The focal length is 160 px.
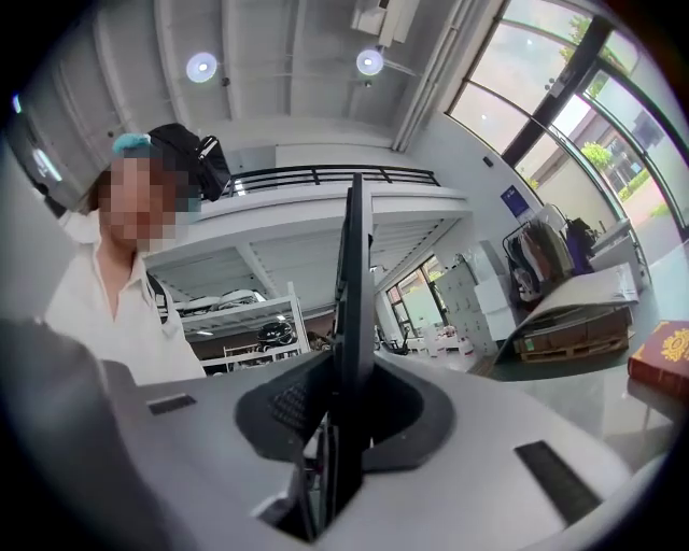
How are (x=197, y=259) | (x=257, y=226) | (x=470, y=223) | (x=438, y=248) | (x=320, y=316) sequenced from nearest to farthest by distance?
(x=257, y=226)
(x=197, y=259)
(x=470, y=223)
(x=438, y=248)
(x=320, y=316)

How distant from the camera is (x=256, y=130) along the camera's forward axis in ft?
8.535

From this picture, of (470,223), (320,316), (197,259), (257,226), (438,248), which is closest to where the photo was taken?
(257,226)

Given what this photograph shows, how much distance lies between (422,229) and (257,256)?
3.243 meters

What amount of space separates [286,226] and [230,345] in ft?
20.592

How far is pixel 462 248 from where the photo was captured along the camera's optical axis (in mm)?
2816

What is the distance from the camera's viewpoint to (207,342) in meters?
5.179

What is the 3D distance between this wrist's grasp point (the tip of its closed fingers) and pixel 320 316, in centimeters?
656.2

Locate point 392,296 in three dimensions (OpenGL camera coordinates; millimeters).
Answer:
(1856, -853, -5877)

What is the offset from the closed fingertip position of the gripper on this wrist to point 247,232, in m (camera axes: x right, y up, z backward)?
(-1.006, 0.485, -1.462)

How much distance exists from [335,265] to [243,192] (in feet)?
7.425

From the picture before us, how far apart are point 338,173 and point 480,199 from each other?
99.20 inches

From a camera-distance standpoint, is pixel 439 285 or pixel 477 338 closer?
pixel 477 338

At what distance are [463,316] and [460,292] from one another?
0.496 metres

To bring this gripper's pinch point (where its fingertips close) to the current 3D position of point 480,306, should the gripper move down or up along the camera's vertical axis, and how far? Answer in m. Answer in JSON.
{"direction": "down", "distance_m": 0.486}

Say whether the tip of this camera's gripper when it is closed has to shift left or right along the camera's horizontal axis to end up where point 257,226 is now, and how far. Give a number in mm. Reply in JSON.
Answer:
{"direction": "left", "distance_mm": 879}

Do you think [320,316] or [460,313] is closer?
[460,313]

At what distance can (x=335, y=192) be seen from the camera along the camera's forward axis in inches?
71.94

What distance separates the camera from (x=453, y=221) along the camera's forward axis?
2.827 metres

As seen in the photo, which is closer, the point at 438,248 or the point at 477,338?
the point at 477,338

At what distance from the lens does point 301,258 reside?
2959 millimetres

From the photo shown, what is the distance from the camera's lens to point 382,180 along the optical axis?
2.606m

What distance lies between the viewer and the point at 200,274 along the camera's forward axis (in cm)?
233.1

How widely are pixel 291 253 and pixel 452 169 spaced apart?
3.507 m

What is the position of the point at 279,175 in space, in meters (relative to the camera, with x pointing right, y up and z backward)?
(-1.029, 1.598, -2.343)

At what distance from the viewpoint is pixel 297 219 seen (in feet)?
5.477

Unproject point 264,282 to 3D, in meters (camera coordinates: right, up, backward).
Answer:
(-1.497, -0.172, -2.955)
